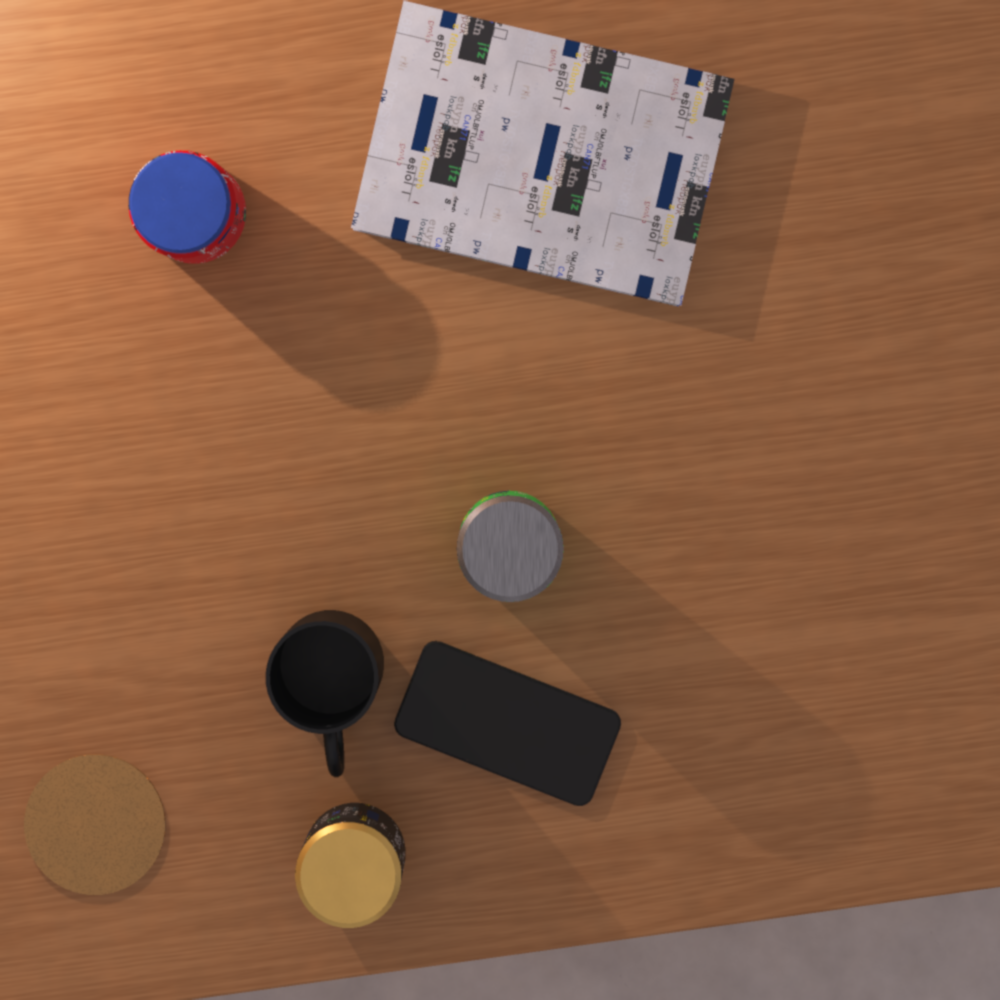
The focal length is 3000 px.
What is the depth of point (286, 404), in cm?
218.3
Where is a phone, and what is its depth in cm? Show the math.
Pixel: (507, 723)
Endpoints: (409, 684), (606, 762)
Size in the image = √((606 - 409)² + (762 - 684)²) = 212 px
True size ≈ 15.4 cm
Depth = focal length · true size / size in the image = 3000 · 15.4 / 212 = 217.9 cm
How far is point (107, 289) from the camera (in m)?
2.180
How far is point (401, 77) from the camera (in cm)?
214.7
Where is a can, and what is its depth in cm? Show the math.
Pixel: (509, 546)
Endpoints: (510, 491), (510, 601)
Size in the image = 601 - 491 = 110 px
True size ≈ 7.6 cm
Depth = focal length · true size / size in the image = 3000 · 7.6 / 110 = 207.3 cm
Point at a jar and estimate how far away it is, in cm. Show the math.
Pixel: (187, 207)
Endpoints: (163, 254), (211, 159)
Size in the image = √((211 - 163)² + (254 - 159)²) = 106 px
True size ≈ 7.3 cm
Depth = focal length · true size / size in the image = 3000 · 7.3 / 106 = 206.6 cm
